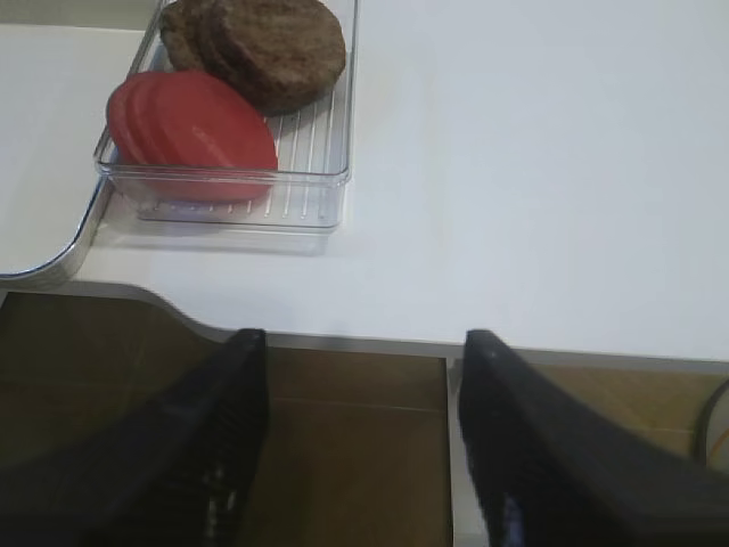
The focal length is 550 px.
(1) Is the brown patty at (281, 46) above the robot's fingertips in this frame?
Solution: yes
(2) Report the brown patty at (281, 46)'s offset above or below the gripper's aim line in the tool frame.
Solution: up 6.1 centimeters
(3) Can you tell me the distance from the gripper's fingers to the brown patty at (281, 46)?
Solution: roughly 29.3 centimeters
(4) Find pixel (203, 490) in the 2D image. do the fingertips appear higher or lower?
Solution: higher
